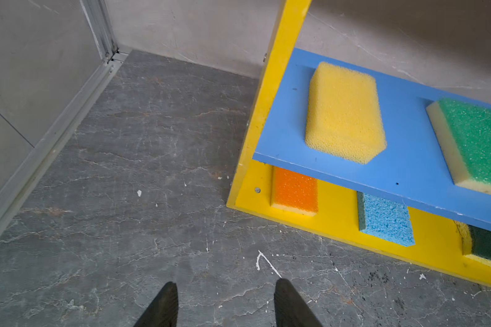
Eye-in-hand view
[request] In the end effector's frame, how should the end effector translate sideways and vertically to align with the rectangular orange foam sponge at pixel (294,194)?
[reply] Right by 0.107 m, down by 0.079 m
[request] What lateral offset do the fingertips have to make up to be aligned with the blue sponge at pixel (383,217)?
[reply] Right by 0.248 m
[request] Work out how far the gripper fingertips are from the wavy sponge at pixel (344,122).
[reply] 0.189 m
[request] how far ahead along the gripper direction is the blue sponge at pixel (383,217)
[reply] 0.200 m
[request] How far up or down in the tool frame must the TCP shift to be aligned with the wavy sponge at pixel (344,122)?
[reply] Up by 0.039 m
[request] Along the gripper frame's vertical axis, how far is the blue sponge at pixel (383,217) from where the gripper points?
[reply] Down by 0.113 m
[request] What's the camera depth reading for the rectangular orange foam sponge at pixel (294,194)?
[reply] 0.321 m
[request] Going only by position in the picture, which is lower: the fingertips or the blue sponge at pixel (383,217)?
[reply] The fingertips
